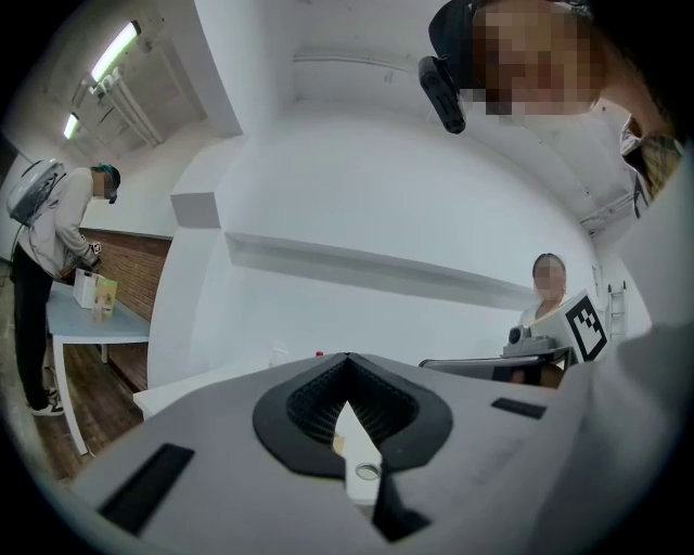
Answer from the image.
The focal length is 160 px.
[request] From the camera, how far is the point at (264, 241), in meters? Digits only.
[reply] 0.832
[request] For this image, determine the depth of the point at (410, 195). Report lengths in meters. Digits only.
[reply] 0.886
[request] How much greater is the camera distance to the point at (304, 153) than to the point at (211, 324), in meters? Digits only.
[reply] 0.175
